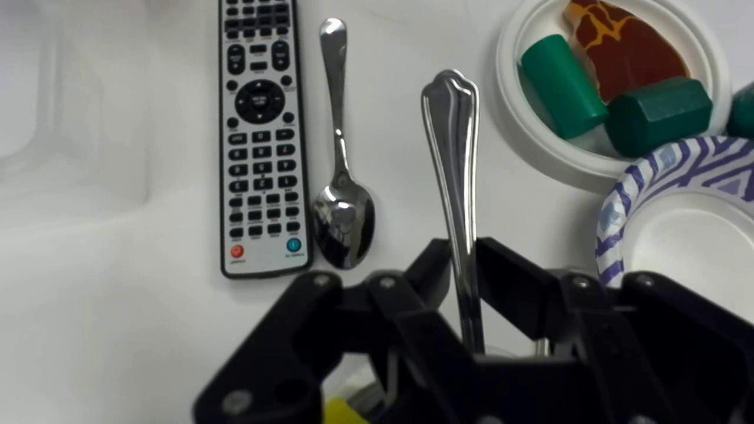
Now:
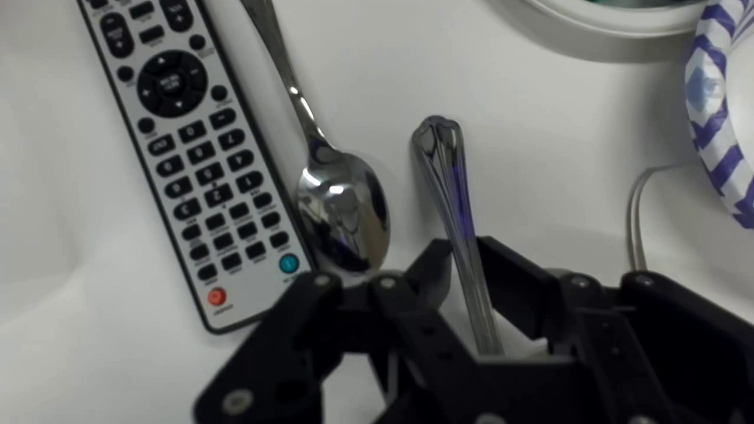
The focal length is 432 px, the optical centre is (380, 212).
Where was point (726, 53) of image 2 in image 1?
[632, 199]
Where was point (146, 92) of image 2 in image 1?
[241, 101]
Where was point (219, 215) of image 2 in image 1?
[258, 197]
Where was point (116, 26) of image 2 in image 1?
[237, 53]
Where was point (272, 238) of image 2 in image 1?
[288, 224]
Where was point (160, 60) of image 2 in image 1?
[258, 84]
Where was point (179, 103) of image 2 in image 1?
[259, 115]
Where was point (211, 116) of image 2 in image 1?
[277, 131]
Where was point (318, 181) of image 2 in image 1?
[333, 197]
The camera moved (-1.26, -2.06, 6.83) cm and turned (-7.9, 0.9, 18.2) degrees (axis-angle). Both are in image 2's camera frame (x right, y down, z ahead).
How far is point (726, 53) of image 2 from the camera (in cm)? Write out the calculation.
Same point in image 1: (632, 199)
Lens distortion: small
Corrected for the turn = (632, 199) rotated by (7.9, -0.9, -18.2) degrees = (603, 61)
Disparity in x = 603 − 726 = -123 px
Pixels from centre = 603 − 380 = 223 px
Depth = (focal length × move right − pixels from centre × move ahead) / disparity = (432 × (-1.26) − 223 × 6.83) / (-123) = (-544.32 − 1523.09) / (-123) = -2067.41 / (-123) = 16.8 cm
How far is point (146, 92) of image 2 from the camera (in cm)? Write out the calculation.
Same point in image 1: (241, 101)
Lens distortion: small
Corrected for the turn = (241, 101) rotated by (7.9, -0.9, -18.2) degrees = (189, 88)
Disparity in x = 189 − 146 = 43 px
Pixels from centre = 189 − 380 = -191 px
Depth = (focal length × move right − pixels from centre × move ahead) / disparity = (432 × (-1.26) − (-191) × 6.83) / 43 = (-544.32 − (-1304.53)) / 43 = 760.21 / 43 = 17.7 cm
